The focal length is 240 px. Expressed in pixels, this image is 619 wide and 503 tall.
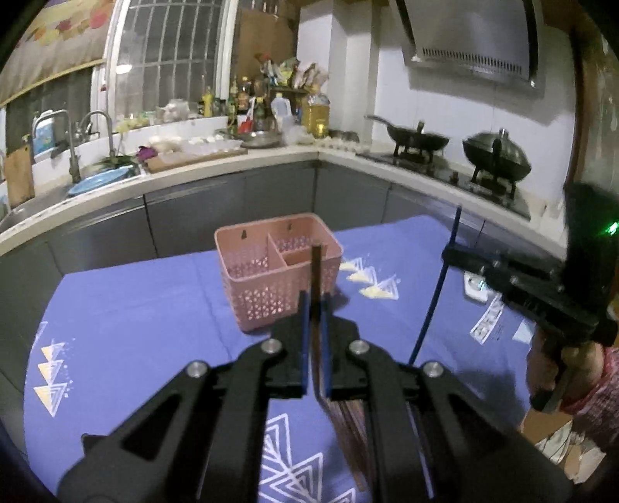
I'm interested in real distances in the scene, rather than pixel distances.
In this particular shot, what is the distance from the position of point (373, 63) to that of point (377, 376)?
5.025ft

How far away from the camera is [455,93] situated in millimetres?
882

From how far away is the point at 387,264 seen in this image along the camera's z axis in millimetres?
490

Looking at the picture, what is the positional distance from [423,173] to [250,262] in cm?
72.0

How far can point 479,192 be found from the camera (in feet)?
2.21

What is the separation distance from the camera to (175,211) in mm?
676

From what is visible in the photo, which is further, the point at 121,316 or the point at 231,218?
the point at 231,218

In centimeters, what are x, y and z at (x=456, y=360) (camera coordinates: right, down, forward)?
(22.0, 17.7, 28.7)

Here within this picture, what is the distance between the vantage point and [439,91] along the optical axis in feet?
3.08

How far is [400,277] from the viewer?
1.488 feet

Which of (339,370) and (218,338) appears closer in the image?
(339,370)

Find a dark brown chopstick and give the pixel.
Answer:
(316, 271)

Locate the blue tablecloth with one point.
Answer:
[135,329]

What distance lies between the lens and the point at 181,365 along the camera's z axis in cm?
24.5

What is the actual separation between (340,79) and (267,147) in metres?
0.70

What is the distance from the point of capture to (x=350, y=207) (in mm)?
995

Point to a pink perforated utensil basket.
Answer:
(276, 271)

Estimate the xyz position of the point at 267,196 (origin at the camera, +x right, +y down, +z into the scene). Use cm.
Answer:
(-18.4, -19.6, 93.3)

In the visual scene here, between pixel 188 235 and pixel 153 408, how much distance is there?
31.53 inches

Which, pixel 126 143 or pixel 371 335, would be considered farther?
pixel 126 143
